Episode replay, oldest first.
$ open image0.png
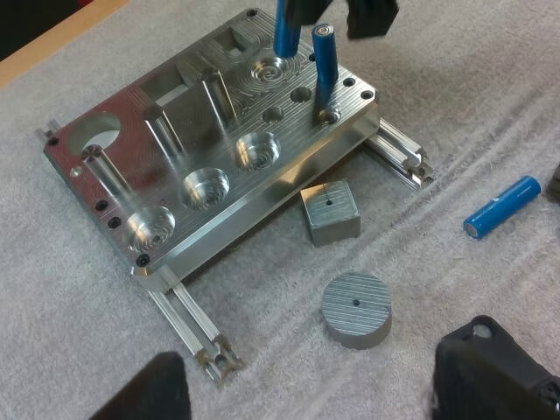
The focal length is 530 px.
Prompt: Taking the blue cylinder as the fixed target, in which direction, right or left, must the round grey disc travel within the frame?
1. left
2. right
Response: 2. right

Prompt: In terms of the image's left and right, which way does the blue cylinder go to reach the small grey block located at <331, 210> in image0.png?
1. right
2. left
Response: 2. left

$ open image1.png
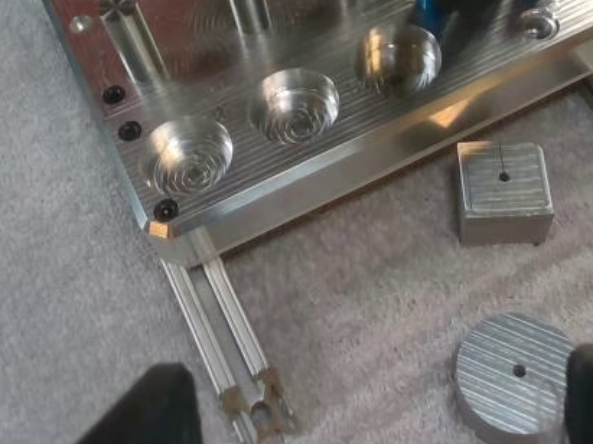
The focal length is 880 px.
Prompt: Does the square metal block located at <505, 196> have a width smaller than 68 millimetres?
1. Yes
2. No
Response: 1. Yes

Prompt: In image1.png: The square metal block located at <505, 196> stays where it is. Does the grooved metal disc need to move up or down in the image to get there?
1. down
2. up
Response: 2. up

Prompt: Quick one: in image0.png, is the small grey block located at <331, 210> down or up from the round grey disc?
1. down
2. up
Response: 2. up

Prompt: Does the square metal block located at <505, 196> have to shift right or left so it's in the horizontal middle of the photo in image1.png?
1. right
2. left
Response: 2. left

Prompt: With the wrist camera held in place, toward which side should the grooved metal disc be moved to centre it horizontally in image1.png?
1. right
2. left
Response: 2. left

